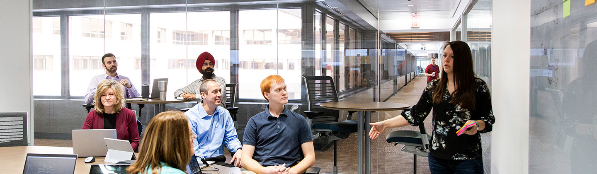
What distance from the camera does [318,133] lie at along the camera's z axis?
15.8 ft

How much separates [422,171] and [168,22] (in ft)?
13.8

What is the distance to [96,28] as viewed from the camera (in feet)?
21.7

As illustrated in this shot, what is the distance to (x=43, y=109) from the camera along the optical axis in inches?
268

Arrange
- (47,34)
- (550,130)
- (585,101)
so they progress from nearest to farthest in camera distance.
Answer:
(585,101) < (550,130) < (47,34)

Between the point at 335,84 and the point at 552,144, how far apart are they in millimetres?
3600

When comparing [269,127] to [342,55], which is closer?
[269,127]

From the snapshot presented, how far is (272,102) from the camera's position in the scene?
2836 millimetres

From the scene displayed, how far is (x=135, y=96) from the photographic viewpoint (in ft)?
18.3

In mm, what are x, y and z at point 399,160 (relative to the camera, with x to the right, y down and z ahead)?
(1279, 934, 5312)

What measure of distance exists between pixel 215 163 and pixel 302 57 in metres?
3.21

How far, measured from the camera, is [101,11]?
661 centimetres

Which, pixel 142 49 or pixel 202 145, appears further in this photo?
pixel 142 49

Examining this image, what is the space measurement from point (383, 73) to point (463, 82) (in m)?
3.06

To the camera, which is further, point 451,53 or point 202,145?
point 202,145

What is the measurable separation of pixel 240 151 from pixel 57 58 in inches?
205

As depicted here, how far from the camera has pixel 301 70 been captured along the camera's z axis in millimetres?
5855

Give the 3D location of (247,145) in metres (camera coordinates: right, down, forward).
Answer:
(-0.34, 0.38, 2.78)

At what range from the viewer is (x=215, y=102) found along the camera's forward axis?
3.24 m

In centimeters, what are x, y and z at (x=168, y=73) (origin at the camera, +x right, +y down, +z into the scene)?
(-198, -20, 641)

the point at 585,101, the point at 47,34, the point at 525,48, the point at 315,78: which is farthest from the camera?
the point at 47,34

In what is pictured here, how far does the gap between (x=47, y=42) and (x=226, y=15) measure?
9.80 feet

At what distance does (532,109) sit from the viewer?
103 inches
